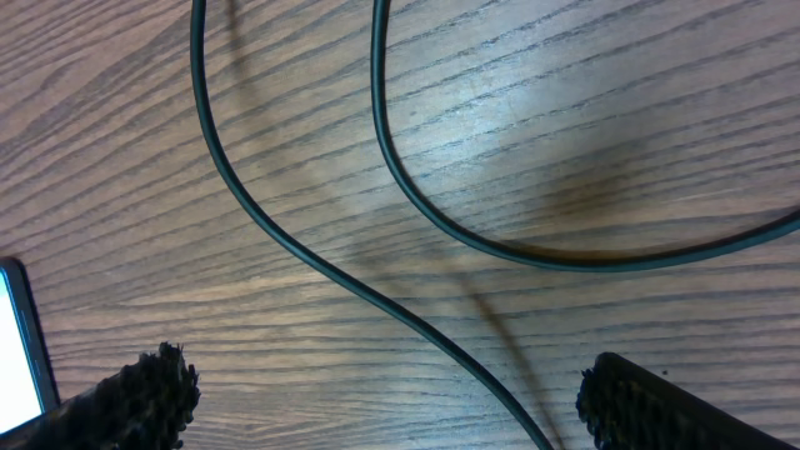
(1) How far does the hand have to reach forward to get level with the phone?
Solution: 9.6 cm.
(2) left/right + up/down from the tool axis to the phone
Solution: 21.1 cm left and 11.4 cm down.
